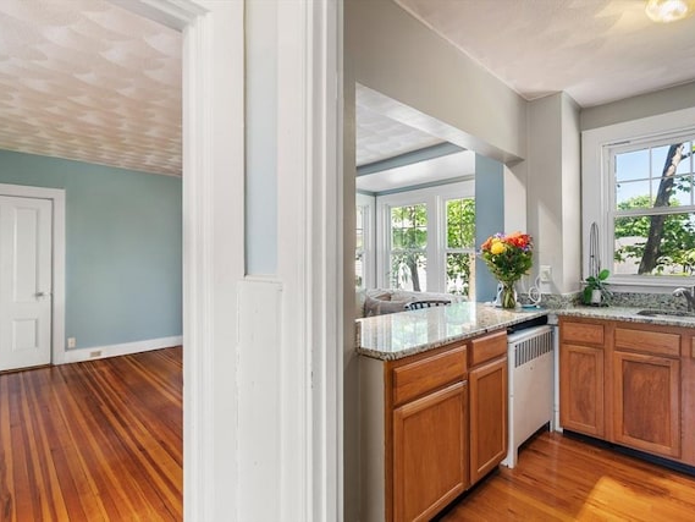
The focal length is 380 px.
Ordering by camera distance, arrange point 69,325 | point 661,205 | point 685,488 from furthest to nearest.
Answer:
point 69,325, point 661,205, point 685,488

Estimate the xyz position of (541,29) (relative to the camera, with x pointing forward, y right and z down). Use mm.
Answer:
(1962, 1026, -1217)

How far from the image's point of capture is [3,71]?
244 cm

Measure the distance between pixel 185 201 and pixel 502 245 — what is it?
2.16m

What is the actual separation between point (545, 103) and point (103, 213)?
16.3 feet

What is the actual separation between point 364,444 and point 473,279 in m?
3.33

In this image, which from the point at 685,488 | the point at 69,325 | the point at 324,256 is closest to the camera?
the point at 324,256

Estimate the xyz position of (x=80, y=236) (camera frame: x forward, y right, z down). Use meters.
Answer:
(4.64, -3.19, -0.29)

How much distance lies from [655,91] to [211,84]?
10.2ft

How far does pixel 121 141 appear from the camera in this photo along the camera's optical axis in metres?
3.82

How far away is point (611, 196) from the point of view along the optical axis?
9.45 feet

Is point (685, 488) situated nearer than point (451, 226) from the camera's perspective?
Yes

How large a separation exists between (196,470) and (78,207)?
184 inches

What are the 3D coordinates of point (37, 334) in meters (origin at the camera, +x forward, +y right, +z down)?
(4.39, -3.49, 0.83)

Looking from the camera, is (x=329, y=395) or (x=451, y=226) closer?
(x=329, y=395)

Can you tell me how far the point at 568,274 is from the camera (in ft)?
9.09

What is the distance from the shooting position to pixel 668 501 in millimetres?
1864

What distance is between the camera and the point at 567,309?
259 cm

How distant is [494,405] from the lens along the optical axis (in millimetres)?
2024

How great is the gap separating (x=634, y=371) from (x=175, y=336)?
529cm

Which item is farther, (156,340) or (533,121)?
(156,340)

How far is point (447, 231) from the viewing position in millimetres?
4852

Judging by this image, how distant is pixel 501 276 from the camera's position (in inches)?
105
